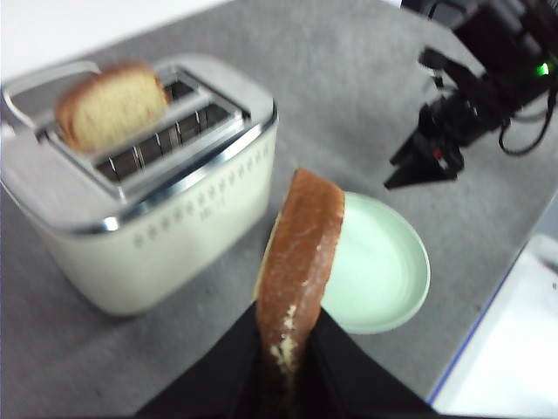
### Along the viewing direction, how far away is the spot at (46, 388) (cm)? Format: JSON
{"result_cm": 39.5}

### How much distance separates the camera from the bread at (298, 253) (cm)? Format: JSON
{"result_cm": 9.1}

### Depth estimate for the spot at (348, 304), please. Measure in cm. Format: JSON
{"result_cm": 47.9}

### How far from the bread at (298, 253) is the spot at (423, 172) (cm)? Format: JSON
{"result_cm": 45.2}

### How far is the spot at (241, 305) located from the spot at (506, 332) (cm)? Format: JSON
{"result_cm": 32.1}

